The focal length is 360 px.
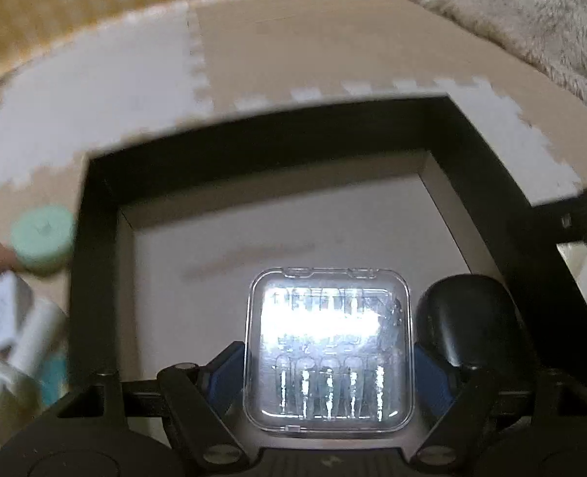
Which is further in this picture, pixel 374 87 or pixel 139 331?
pixel 374 87

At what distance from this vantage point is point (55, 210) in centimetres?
21.1

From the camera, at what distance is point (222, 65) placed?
1.078 ft

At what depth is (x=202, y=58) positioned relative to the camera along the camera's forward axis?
0.340 meters

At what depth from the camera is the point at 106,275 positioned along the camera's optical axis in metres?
0.160

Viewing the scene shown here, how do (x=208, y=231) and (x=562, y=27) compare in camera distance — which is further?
(x=562, y=27)

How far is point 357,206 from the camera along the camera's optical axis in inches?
8.71

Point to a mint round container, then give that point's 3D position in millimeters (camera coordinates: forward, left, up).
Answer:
(43, 240), at (193, 161, 2)

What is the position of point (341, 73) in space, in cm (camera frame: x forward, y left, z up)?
(31.6, -4.2, 15.6)

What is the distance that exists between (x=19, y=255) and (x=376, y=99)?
233mm

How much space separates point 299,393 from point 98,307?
0.094 m

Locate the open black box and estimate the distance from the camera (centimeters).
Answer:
[272, 132], 18.4 centimeters

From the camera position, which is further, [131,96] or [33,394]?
[131,96]

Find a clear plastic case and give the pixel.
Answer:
(328, 348)

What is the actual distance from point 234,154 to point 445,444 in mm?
168

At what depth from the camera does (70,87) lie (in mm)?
334

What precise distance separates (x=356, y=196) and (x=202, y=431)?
0.181 m

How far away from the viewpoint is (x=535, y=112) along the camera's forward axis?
0.981 ft

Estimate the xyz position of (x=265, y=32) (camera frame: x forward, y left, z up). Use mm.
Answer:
(371, 37, 237)

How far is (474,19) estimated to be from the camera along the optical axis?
0.376 m
